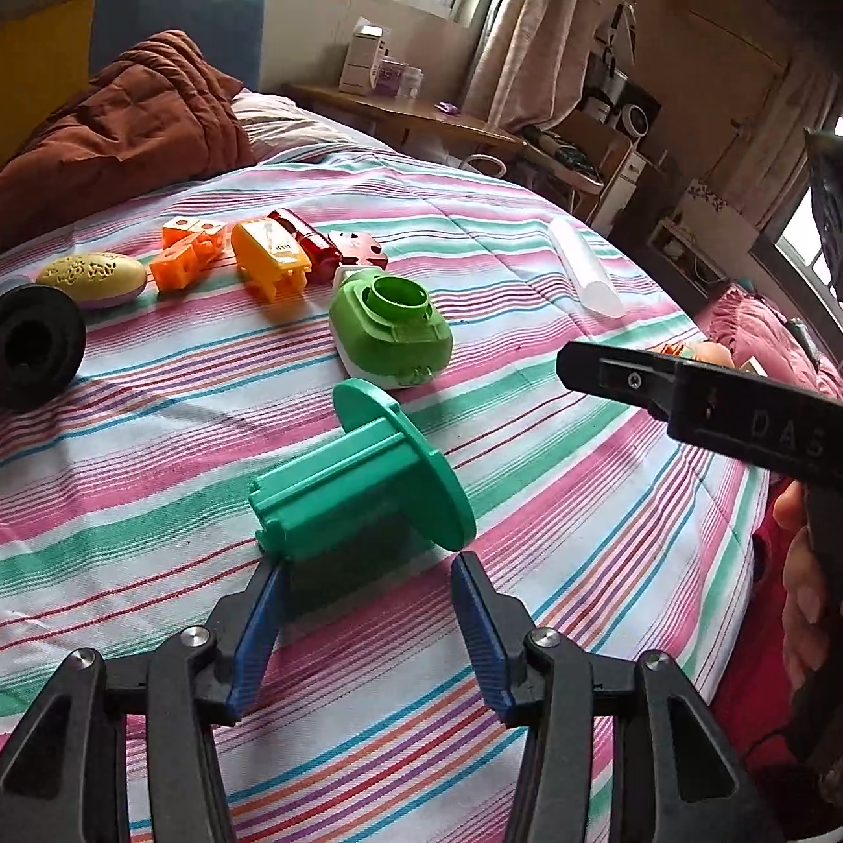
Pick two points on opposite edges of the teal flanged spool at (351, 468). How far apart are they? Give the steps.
Physical span: about 5.6 cm
Endpoints: (263, 474), (448, 462)
Apparent span = sqrt((448 - 263)^2 + (474 - 462)^2) = 185 px
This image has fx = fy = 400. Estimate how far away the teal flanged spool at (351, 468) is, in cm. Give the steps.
Distance = focal length * physical span / apparent span = 400 * 5.6 / 185 = 12.1 cm
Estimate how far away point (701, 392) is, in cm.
6.7
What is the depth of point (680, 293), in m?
1.627
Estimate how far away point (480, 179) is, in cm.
45.3
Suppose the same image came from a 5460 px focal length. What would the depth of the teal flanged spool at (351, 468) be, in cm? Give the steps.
Distance = focal length * physical span / apparent span = 5460 * 5.6 / 185 = 165.3 cm
